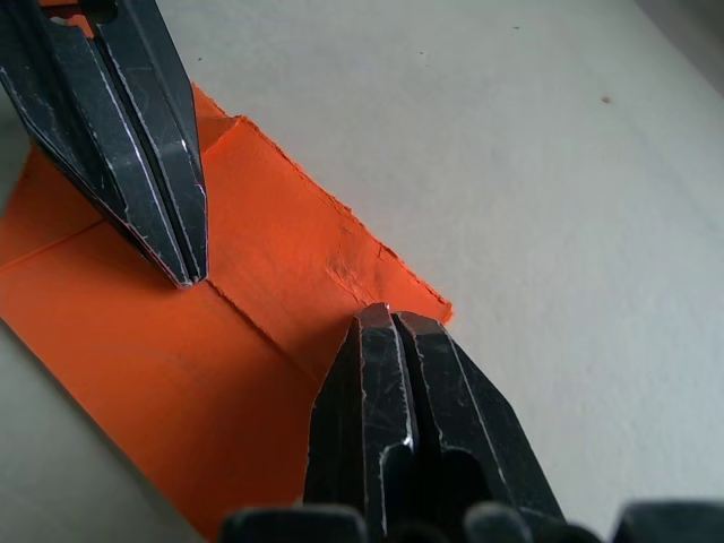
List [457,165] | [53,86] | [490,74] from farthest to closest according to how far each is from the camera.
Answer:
[490,74] > [457,165] > [53,86]

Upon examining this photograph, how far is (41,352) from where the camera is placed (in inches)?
3.51

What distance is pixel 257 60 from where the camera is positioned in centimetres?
13.6

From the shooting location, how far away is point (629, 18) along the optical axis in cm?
18.7

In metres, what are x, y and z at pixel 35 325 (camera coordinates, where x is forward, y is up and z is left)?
(0.091, -0.012, 0.068)

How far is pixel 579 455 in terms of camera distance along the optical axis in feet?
0.330

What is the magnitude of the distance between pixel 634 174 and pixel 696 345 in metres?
0.058

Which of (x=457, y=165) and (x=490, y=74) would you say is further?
(x=490, y=74)

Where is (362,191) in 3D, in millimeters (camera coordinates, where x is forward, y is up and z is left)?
(122, 21, 0)

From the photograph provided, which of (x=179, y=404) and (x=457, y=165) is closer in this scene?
(x=179, y=404)

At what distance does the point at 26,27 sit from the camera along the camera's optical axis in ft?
0.265

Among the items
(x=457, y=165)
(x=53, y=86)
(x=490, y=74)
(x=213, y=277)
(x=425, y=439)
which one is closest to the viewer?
(x=425, y=439)

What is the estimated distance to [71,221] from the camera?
0.103 metres

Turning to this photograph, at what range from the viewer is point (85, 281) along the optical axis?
97 millimetres

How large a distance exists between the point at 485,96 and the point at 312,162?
6.6 centimetres

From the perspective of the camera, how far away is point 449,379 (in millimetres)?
70

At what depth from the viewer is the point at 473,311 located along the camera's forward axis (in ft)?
0.370

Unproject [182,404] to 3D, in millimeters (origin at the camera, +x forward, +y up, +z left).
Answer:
(90, -28, 37)

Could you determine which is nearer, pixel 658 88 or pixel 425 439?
pixel 425 439

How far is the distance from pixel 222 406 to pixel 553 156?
0.400 feet

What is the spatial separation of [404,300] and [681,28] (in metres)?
0.190

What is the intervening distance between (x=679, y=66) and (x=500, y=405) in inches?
7.37

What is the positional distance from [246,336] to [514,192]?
0.087 meters
